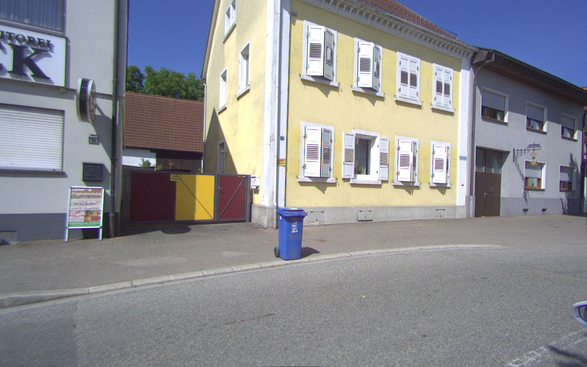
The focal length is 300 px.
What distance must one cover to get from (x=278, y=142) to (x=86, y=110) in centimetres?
479

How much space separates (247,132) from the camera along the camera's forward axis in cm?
1047

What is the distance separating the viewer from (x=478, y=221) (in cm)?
1179

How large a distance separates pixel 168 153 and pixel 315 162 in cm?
2118

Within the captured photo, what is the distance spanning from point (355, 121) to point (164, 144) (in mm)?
21146

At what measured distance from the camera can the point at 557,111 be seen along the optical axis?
17.8 metres

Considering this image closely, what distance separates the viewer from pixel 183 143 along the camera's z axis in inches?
1090

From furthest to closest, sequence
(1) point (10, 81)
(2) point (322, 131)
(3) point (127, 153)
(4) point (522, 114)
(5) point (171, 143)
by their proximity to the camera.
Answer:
(5) point (171, 143) > (3) point (127, 153) > (4) point (522, 114) > (2) point (322, 131) > (1) point (10, 81)

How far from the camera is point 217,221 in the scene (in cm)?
975

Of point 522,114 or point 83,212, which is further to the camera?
point 522,114

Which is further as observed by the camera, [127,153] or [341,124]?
[127,153]

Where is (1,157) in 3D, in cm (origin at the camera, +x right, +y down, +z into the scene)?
(-594, -54, 607)

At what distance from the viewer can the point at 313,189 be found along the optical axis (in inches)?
385

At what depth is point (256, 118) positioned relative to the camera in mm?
9790

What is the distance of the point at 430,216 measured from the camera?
40.7 ft

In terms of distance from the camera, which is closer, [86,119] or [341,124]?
[86,119]

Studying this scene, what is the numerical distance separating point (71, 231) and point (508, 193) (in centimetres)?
1823

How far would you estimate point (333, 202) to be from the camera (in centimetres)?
1018

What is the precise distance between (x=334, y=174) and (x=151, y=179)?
5.63 metres

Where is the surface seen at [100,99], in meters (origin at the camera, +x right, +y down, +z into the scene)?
(-4.44, -1.89, 6.85)

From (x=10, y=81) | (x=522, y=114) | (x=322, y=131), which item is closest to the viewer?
(x=10, y=81)

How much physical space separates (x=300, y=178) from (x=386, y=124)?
4.24 metres

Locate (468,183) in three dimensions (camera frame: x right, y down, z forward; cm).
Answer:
(773, -9, 1348)
